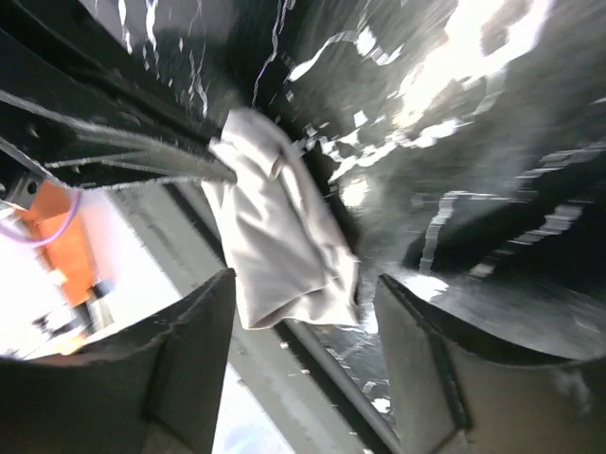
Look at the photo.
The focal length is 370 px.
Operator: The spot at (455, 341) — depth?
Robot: 0.08 m
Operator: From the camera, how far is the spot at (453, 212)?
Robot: 0.13 m
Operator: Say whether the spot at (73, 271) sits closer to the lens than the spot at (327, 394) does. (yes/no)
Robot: No
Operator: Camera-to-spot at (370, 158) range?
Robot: 0.14 m
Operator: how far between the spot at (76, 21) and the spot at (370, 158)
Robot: 0.12 m
